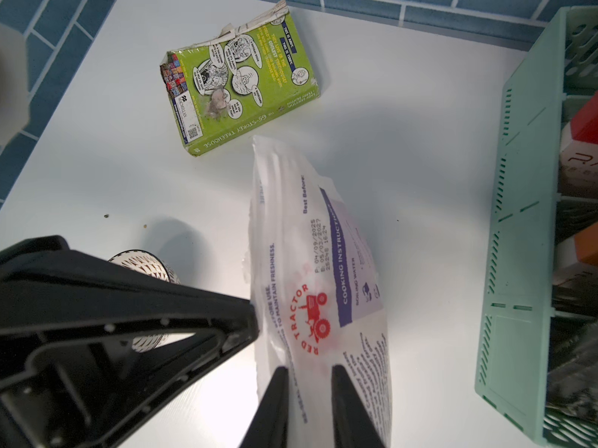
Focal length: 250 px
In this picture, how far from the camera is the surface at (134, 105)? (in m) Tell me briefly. The camera is 0.421 m from the surface at (134, 105).
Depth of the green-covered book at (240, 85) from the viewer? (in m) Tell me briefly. Somewhere near 0.339 m.
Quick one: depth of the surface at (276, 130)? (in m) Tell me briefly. Roughly 0.353 m.
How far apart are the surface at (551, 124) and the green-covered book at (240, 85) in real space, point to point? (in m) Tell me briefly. That's roughly 0.329 m.
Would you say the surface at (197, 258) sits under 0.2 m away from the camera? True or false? False.
